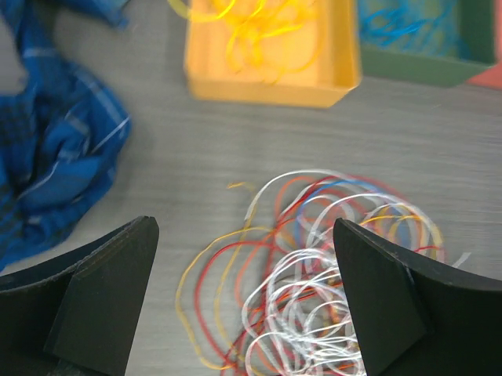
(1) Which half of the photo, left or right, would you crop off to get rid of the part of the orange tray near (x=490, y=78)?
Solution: right
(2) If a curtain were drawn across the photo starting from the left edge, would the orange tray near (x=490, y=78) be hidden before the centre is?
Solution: no
